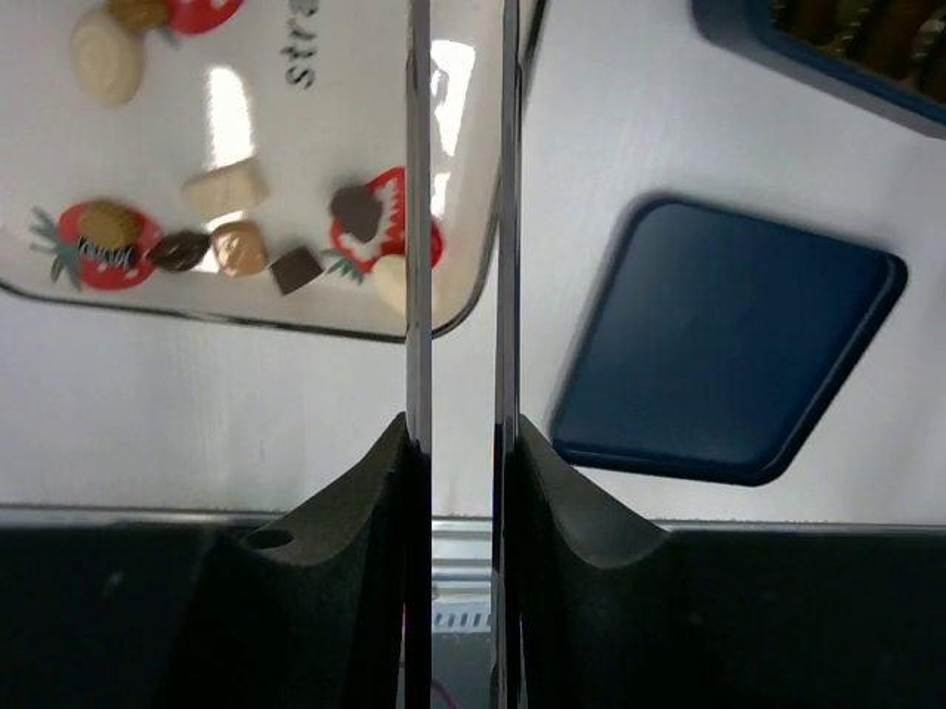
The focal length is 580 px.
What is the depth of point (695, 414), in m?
0.400
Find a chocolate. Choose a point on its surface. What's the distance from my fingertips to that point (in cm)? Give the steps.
Where the fingertips would meet: at (461, 429), depth ≈ 14.9 cm
Chocolate: at (237, 245), depth ≈ 29.1 cm
Ahead = object depth - fingertip depth = 29.1 - 14.9 = 14.2 cm
Right of the fingertips ≈ -11.6 cm
Down from the fingertips ≈ -7.5 cm
Straight-line distance = √(ahead² + right² + down²) = √(14.2² + (-11.6)² + (-7.5)²) = 19.8 cm
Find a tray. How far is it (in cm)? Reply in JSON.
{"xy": [318, 163], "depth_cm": 28.5}
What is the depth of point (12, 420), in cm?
34.1
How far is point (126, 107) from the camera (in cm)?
26.3
